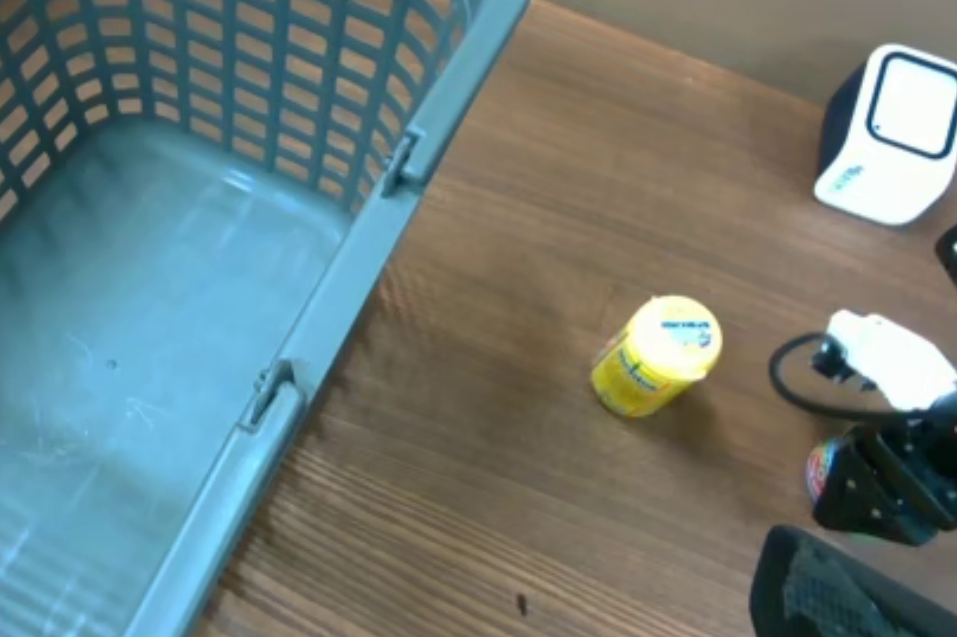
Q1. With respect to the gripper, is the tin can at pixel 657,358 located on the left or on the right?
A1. right

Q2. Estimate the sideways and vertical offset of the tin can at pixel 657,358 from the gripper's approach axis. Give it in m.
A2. 0.178 to the right; 0.172 down

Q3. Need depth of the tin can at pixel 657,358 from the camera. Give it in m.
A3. 0.477

